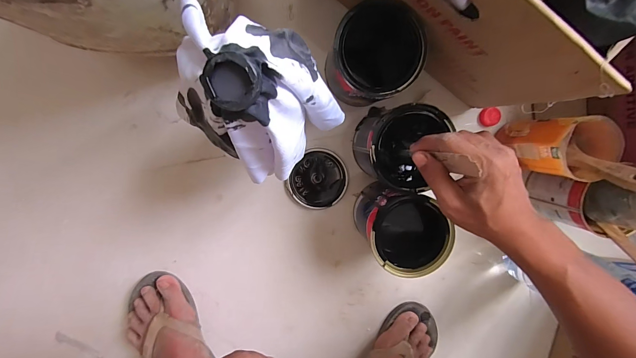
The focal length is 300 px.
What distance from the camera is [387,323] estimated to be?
530mm

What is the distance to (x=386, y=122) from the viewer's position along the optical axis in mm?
365

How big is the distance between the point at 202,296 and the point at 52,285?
0.250 meters

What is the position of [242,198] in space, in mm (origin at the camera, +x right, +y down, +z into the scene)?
(-123, 31, 491)

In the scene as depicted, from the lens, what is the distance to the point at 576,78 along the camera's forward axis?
0.903 ft

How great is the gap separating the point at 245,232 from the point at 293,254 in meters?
0.087

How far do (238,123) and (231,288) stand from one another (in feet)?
1.293

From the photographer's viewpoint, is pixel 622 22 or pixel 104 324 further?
pixel 104 324

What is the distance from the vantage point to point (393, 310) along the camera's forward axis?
534 millimetres

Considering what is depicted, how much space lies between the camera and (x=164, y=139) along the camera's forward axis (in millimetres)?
470

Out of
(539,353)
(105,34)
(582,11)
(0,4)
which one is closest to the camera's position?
(0,4)

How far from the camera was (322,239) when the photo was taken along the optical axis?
506 mm

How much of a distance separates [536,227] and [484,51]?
0.192 metres

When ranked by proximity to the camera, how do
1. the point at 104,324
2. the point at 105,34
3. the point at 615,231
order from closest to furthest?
1. the point at 105,34
2. the point at 615,231
3. the point at 104,324

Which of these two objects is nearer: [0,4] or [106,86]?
[0,4]

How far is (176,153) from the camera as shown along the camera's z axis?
47.9 centimetres

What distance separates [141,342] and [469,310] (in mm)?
565

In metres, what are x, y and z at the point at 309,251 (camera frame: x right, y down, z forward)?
(-0.014, 0.121, 0.508)

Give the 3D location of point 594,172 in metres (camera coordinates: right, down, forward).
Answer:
(0.349, -0.008, 0.381)

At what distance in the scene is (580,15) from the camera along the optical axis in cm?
25.2

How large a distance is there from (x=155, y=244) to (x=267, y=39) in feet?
1.424

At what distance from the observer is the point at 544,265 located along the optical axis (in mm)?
270

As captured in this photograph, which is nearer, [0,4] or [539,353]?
[0,4]
